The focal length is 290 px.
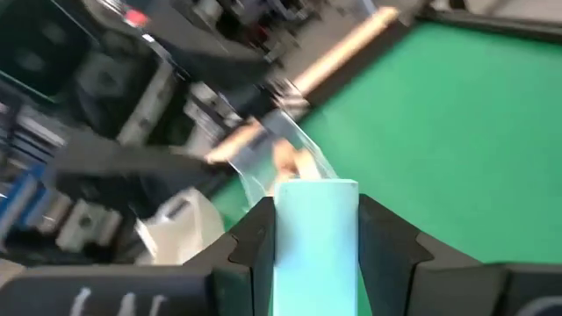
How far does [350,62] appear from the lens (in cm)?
61.1

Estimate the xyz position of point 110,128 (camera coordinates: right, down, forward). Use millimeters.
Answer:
(-94, -17, 154)

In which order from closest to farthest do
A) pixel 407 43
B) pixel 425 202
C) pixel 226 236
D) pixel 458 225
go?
pixel 226 236 → pixel 458 225 → pixel 425 202 → pixel 407 43

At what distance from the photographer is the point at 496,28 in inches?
16.31

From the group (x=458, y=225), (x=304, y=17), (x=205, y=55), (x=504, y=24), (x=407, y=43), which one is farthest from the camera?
(x=304, y=17)

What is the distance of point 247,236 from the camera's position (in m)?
0.071

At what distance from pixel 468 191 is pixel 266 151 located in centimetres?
35.6

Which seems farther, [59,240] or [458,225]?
[458,225]

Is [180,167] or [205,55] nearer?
[180,167]

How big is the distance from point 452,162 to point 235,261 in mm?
352

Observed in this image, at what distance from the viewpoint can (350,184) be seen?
0.315ft

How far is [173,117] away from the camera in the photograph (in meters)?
0.178

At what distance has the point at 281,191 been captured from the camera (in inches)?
3.80

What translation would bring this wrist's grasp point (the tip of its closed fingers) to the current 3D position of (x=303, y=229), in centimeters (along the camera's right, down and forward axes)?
(-0.4, 0.4, -1.6)

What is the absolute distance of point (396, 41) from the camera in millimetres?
565

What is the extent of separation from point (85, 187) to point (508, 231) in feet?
1.103

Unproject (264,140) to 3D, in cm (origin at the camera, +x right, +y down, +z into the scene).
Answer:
(-3.5, -3.7, 56.3)

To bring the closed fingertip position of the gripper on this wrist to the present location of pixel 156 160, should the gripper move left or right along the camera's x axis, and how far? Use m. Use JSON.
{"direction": "left", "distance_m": 0.065}

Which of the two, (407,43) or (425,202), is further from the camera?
(407,43)

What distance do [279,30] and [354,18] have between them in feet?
3.919

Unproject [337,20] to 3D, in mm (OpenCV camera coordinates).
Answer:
(591, -1488, 3014)

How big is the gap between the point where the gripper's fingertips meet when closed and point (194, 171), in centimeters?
4.9

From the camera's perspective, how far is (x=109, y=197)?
5.56 inches

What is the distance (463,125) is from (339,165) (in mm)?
179

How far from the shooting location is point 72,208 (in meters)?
0.147

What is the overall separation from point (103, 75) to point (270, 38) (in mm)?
3862

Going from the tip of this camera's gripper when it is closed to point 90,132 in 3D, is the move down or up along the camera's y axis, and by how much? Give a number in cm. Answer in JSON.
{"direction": "up", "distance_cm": 3.3}
